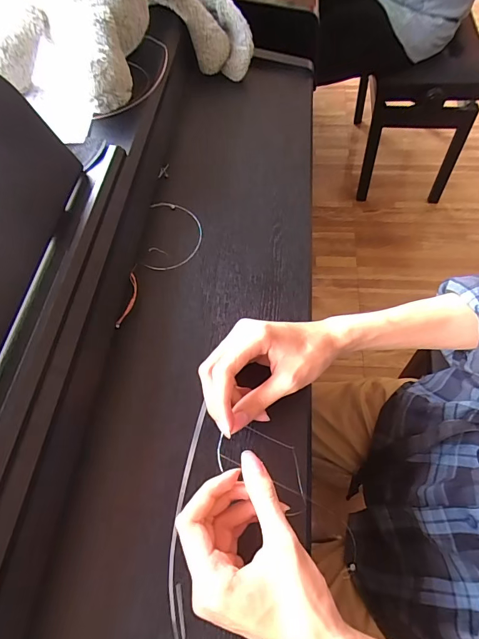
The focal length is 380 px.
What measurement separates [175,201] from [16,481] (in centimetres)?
32.3

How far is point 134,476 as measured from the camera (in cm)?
32.9

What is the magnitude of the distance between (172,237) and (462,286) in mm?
319

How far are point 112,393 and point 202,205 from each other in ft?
0.788

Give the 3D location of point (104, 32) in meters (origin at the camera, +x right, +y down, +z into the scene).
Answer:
(-0.151, -0.326, 0.449)

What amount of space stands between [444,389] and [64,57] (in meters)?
0.632

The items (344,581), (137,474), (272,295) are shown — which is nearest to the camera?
(137,474)

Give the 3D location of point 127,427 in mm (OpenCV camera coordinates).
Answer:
(-97, 95, 348)

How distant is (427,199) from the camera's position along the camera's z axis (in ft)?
4.678

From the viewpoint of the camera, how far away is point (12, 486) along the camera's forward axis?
27.2 cm

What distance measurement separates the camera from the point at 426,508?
15.83 inches

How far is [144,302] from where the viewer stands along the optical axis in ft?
1.316

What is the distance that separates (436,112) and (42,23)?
1.075 meters

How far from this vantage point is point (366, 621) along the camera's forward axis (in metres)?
0.442

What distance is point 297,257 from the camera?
1.473 feet

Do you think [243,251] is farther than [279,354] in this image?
Yes

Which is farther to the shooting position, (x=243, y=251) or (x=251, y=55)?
(x=251, y=55)

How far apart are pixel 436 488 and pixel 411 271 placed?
1.004 meters

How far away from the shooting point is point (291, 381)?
1.035 feet

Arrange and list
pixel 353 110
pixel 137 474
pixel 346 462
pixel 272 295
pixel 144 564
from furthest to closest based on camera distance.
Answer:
pixel 353 110 > pixel 346 462 > pixel 272 295 > pixel 137 474 > pixel 144 564

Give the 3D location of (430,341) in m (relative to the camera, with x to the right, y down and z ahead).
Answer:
(0.197, 0.023, 0.378)

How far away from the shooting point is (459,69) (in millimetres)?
1038

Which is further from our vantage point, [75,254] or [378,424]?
[378,424]
